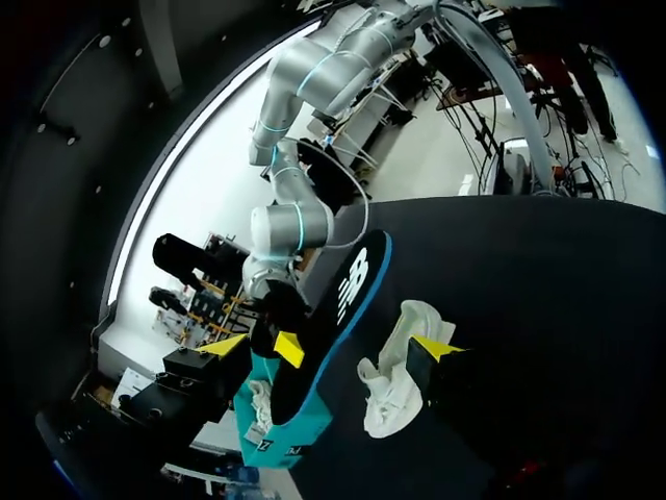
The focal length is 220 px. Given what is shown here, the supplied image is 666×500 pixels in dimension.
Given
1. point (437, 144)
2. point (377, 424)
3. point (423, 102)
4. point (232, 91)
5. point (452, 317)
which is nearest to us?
point (377, 424)

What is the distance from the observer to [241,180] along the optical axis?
2.85 m

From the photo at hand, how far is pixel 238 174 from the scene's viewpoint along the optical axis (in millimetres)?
2815

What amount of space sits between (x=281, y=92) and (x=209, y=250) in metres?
2.65

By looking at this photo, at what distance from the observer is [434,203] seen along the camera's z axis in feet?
1.92

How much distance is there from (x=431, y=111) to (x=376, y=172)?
130.7cm

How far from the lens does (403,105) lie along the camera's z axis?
3.13 meters

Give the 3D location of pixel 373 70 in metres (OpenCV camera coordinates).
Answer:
(0.086, -0.382, 0.330)

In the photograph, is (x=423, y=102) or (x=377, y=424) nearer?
(x=377, y=424)

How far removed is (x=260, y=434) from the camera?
54.0 centimetres

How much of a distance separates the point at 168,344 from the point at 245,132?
3.57 meters

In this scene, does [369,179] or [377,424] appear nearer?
[377,424]

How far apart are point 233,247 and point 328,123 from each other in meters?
2.24

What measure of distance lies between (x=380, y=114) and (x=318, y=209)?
13.653 feet

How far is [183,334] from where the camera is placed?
8.999 ft

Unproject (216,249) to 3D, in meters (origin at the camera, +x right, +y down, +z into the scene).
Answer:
(-1.450, -0.074, 2.529)

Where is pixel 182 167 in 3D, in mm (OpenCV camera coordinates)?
(-2122, -1257, 2434)

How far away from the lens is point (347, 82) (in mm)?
316

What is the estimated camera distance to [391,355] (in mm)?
359

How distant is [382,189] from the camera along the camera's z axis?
2533 millimetres

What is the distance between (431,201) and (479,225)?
0.20 meters

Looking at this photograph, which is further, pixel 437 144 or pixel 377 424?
pixel 437 144

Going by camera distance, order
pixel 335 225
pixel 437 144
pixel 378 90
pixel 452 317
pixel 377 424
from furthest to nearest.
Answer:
pixel 378 90 → pixel 437 144 → pixel 335 225 → pixel 452 317 → pixel 377 424
